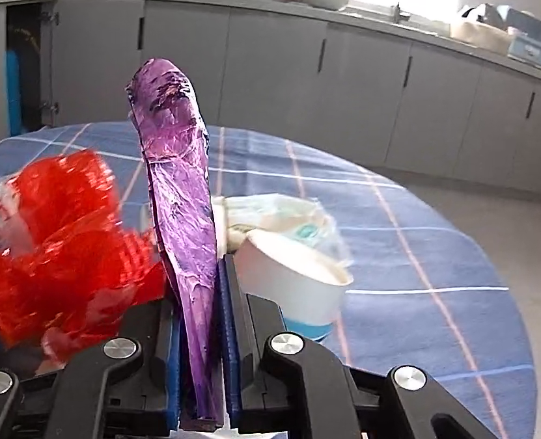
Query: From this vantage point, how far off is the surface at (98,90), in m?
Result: 1.668
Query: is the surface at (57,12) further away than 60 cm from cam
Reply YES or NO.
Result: YES
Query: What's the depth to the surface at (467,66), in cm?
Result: 172.7
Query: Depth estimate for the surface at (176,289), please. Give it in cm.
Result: 10.0
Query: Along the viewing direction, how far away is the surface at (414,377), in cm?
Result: 7.3
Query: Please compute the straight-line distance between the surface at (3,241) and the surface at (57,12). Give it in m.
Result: 1.749
